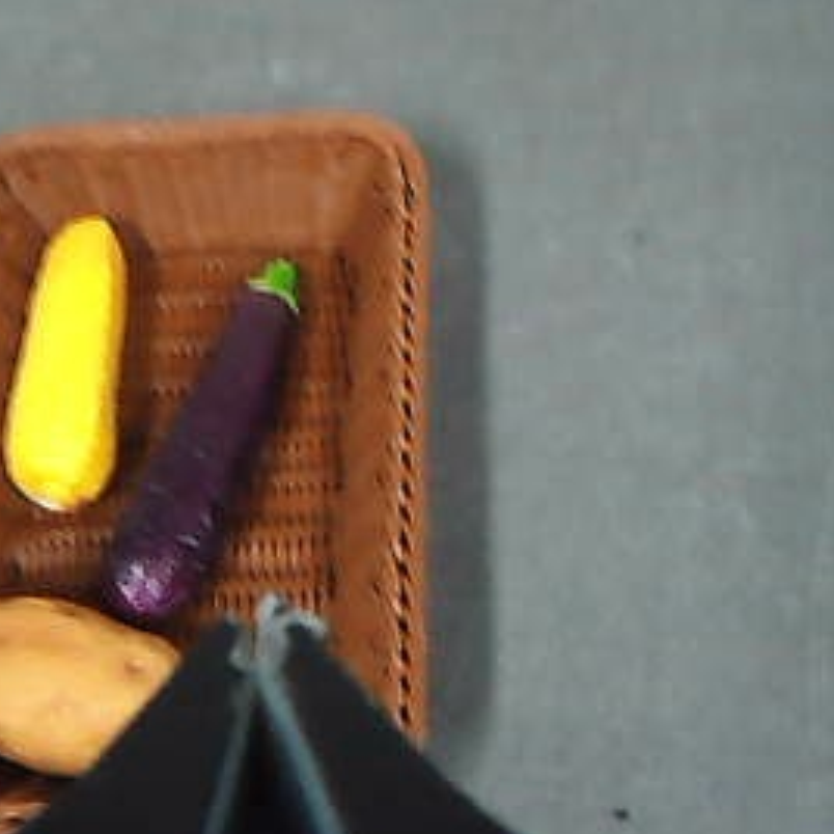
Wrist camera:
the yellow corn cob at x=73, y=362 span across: 4.2cm
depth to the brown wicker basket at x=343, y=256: 59.9cm
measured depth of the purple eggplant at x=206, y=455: 52.0cm
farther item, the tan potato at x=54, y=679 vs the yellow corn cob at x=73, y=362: the yellow corn cob
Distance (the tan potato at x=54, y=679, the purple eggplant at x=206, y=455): 10.3cm
